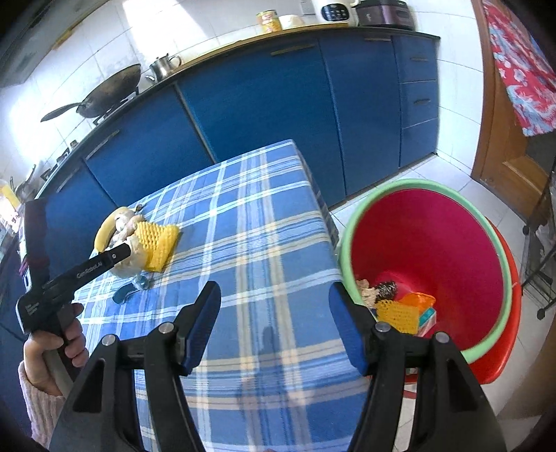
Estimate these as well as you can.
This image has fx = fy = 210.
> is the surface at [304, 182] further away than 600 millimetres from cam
no
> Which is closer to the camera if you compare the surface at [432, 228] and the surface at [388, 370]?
Out of the surface at [432, 228] and the surface at [388, 370], closest to the camera is the surface at [388, 370].
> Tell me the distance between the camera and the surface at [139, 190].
From where the picture was taken, the surface at [139, 190] is about 599 millimetres away.
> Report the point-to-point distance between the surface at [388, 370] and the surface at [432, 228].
As the crow flies, the surface at [388, 370] to the surface at [432, 228] is 324 millimetres.
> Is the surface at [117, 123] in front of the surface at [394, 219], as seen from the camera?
no
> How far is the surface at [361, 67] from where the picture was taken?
The surface at [361, 67] sits 583 millimetres from the camera.
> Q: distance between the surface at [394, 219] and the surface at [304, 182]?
Going straight from the surface at [394, 219] to the surface at [304, 182] covers 151 millimetres.
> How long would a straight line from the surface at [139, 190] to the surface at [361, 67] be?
Between the surface at [139, 190] and the surface at [361, 67], the distance is 916 millimetres.
